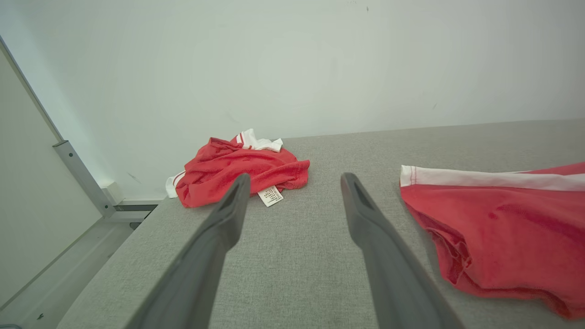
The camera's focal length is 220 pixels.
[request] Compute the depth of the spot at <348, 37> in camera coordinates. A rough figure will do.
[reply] 547 millimetres
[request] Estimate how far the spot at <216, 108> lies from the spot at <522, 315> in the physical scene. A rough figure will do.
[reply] 730 millimetres
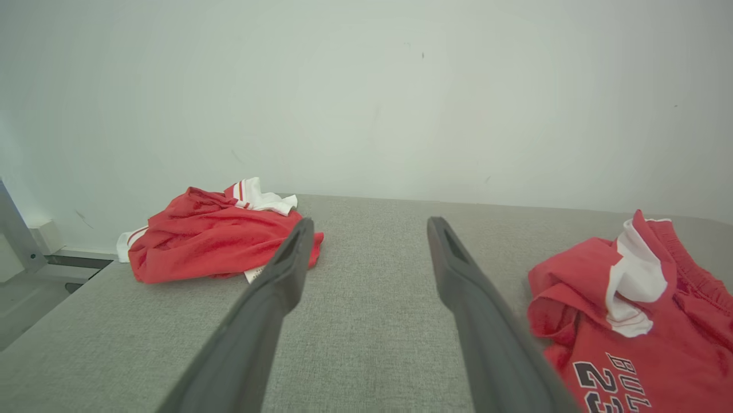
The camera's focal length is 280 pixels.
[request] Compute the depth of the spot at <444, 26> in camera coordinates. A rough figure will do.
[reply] 523 millimetres
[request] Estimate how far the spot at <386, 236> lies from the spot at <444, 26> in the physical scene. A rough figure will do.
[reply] 436 millimetres
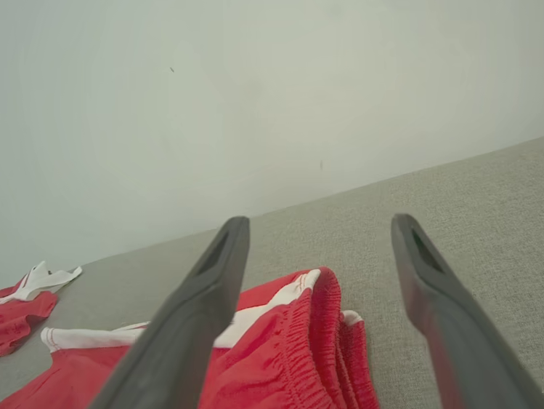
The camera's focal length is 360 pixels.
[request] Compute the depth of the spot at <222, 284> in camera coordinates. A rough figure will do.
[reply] 89 millimetres
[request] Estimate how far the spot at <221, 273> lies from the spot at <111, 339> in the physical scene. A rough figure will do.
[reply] 305 millimetres
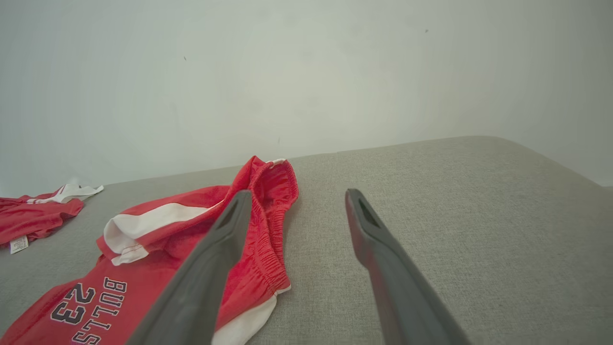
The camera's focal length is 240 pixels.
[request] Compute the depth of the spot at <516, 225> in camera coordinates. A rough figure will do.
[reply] 235 millimetres
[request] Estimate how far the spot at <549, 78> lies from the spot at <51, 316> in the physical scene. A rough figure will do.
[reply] 959 millimetres
